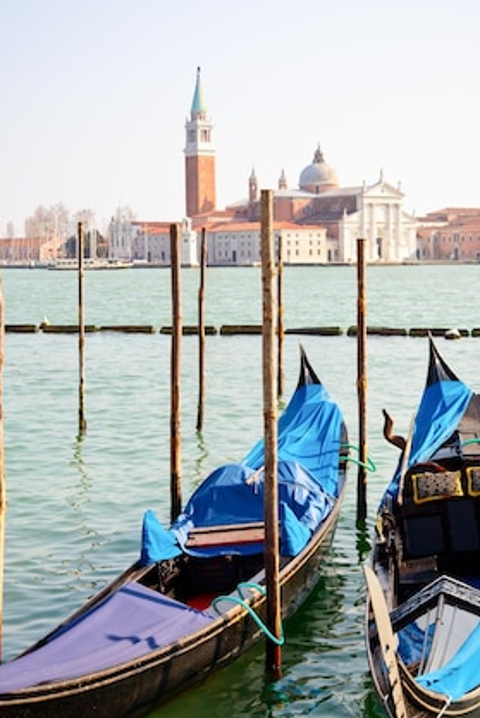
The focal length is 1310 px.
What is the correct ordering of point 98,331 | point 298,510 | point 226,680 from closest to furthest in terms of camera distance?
point 226,680
point 298,510
point 98,331

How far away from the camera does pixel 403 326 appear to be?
90.7 feet

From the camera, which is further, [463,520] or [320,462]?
[320,462]

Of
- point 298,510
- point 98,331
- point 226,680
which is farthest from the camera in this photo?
point 98,331

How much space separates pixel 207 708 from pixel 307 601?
1272 mm

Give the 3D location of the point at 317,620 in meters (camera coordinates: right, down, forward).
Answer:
(0.32, 1.08, 5.38)

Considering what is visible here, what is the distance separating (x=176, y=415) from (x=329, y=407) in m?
1.19

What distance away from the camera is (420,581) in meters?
5.20

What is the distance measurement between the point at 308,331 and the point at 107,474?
43.7 feet

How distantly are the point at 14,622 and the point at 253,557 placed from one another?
1.01 meters

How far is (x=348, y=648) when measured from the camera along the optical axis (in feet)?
16.4

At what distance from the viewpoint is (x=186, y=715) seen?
4314 millimetres

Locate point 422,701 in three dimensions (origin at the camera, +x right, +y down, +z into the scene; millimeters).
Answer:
(463, 869, 3299)

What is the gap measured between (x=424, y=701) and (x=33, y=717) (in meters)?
1.09

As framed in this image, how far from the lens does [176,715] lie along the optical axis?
14.1ft

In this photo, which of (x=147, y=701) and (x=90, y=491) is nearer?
(x=147, y=701)

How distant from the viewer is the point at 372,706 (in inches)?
172

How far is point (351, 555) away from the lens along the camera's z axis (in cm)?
650

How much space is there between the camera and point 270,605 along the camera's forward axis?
15.2 ft

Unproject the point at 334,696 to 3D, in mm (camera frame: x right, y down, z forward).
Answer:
(327, 1164, 4487)

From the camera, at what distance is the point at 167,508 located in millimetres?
7685

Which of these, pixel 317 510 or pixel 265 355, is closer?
pixel 265 355

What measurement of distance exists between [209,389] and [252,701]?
996 cm
